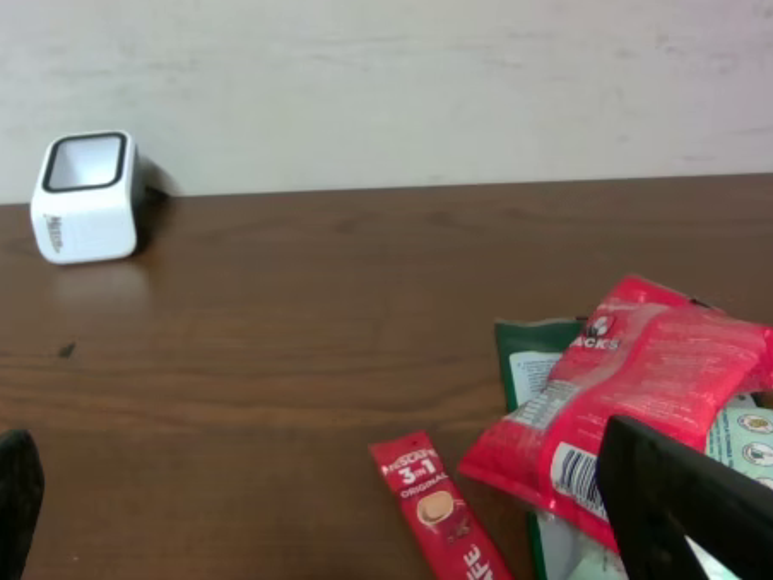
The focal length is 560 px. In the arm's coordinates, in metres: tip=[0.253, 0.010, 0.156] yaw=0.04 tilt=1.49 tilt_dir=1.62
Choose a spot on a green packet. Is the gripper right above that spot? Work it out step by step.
Green packet: pixel (531, 343)
Going straight down, the gripper lands: below the picture
Error right in the picture ≈ 0.135 m
Error up in the picture ≈ 0.235 m
Picture right, in the arm's axes = (cos(yaw), sin(yaw)) = (cos(0.04), sin(0.04)) = (0.999, 0.040)
Picture up, in the arm's axes = (-sin(yaw), cos(yaw)) = (-0.040, 0.999)
Move = error right · picture right + error up · picture up = 0.135 · (0.999, 0.040) + 0.235 · (-0.040, 0.999) = (0.125, 0.240) m
New position = tip + move = (0.253, 0.010) + (0.125, 0.240) = (0.378, 0.250) m
Distance to move = √(0.125² + 0.240²) = 0.271 m
Lined up (within 0.02 m)? 0.271 ≥ 0.02, so no
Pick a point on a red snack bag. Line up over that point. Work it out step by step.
Red snack bag: pixel (459, 551)
Going straight down, the gripper lands: below the picture
Error right in the picture ≈ 0.053 m
Error up in the picture ≈ 0.085 m
Picture right, in the arm's axes = (cos(yaw), sin(yaw)) = (cos(0.04), sin(0.04)) = (0.999, 0.040)
Picture up, in the arm's axes = (-sin(yaw), cos(yaw)) = (-0.040, 0.999)
Move = error right · picture right + error up · picture up = 0.053 · (0.999, 0.040) + 0.085 · (-0.040, 0.999) = (0.050, 0.087) m
New position = tip + move = (0.253, 0.010) + (0.050, 0.087) = (0.303, 0.097) m
Distance to move = √(0.050² + 0.087²) = 0.100 m
Already lined up (within 0.02 m)? 0.100 ≥ 0.02, so no
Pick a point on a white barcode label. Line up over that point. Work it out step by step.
White barcode label: pixel (573, 474)
Going straight down, the gripper lands: below the picture
Error right in the picture ≈ 0.101 m
Error up in the picture ≈ 0.094 m
Picture right, in the arm's axes = (cos(yaw), sin(yaw)) = (cos(0.04), sin(0.04)) = (0.999, 0.040)
Picture up, in the arm's axes = (-sin(yaw), cos(yaw)) = (-0.040, 0.999)
Move = error right · picture right + error up · picture up = 0.101 · (0.999, 0.040) + 0.094 · (-0.040, 0.999) = (0.097, 0.098) m
New position = tip + move = (0.253, 0.010) + (0.097, 0.098) = (0.350, 0.108) m
Distance to move = √(0.097² + 0.098²) = 0.138 m
Already lined up (within 0.02 m)? 0.138 ≥ 0.02, so no
